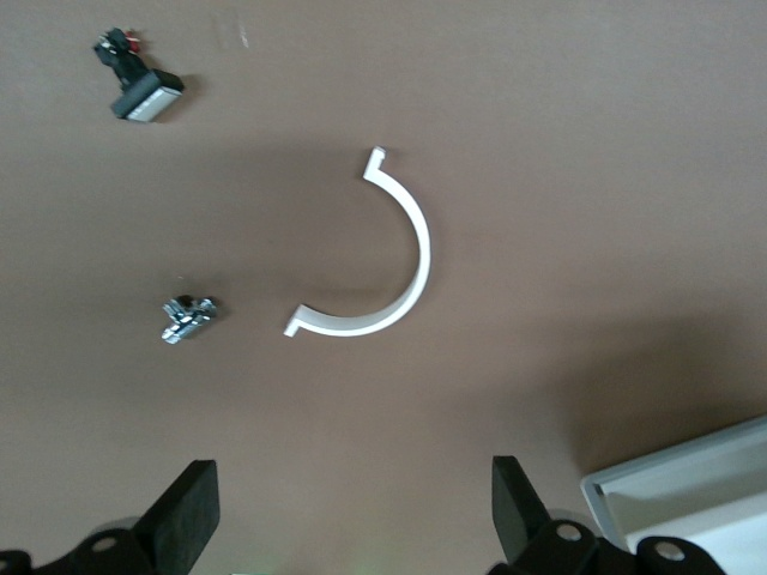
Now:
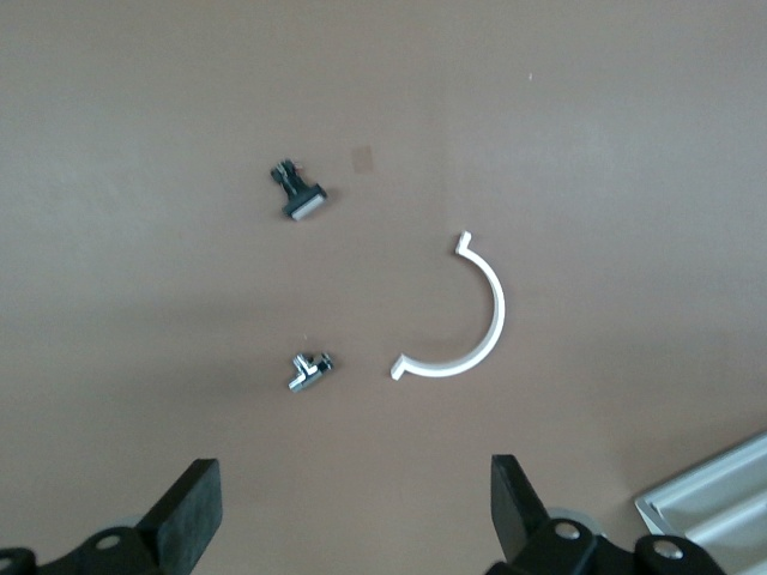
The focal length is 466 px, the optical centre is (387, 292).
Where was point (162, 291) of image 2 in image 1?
out of view
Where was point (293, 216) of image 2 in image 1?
[135, 115]
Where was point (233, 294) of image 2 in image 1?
[79, 220]
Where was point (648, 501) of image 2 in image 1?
[596, 482]
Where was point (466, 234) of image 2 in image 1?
[378, 152]
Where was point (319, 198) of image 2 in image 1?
[167, 91]
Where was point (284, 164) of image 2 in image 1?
[111, 36]
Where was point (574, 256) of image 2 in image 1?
[536, 186]
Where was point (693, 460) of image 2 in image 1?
[659, 442]
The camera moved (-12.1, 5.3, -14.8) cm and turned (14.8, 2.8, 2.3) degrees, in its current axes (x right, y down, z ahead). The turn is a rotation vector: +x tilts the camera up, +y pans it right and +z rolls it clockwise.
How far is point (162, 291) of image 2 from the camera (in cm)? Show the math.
In image 1: out of view, so can't triangulate
Estimated depth ≈ 56.5 cm
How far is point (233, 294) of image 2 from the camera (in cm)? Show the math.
In image 1: (79, 220)
Lens distortion: small
Without the rotation = (79, 220) rotated by (-14.8, -2.8, -2.3) degrees = (46, 354)
Parallax in x = 46 − 233 = -187 px
Pixels from centre = 46 − 387 = -341 px
Depth = (focal length × move right − pixels from centre × move ahead) ÷ parallax = (466 × (-12.1) − (-341) × (-14.8)) ÷ (-187) = (-5638.6 − 5046.8) ÷ (-187) = -10685.4 ÷ (-187) = 57.1 cm
